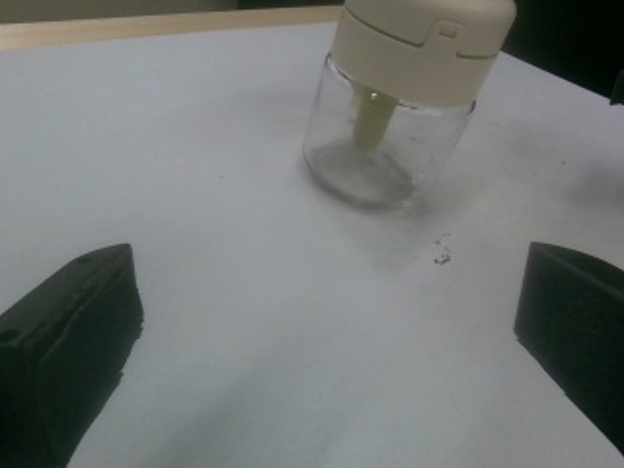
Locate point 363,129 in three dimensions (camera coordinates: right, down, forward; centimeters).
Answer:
(2.6, -5.3, 21.7)

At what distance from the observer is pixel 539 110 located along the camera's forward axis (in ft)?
1.45

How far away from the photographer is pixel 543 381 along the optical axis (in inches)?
7.63

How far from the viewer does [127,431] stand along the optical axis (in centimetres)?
13.4

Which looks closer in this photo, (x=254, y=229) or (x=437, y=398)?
(x=437, y=398)

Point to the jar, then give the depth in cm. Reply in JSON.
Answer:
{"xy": [402, 96], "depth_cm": 20.0}

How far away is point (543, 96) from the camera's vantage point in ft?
1.55

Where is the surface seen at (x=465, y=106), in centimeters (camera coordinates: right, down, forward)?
(7.6, -6.3, 21.5)

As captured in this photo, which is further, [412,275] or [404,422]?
[412,275]

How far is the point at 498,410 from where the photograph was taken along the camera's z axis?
17.7cm

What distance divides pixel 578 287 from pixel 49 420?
0.09m

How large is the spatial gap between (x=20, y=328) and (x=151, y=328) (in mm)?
110

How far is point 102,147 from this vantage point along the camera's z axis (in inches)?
9.18

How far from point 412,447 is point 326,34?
0.42m

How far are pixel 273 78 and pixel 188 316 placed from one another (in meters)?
0.24

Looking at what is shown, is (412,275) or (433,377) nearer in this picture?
(433,377)

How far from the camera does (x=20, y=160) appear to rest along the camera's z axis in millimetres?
209

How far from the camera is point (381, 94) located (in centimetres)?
20.4
